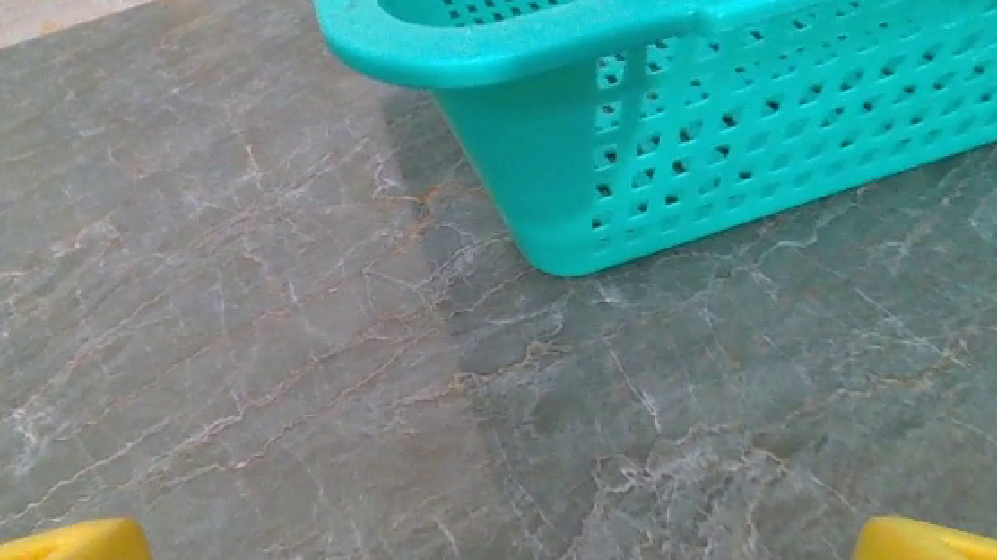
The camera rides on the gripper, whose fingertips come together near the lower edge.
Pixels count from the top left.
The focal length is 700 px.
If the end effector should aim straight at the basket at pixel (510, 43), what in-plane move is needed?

right: 2 millimetres, up: 58 millimetres

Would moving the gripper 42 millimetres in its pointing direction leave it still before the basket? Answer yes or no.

yes

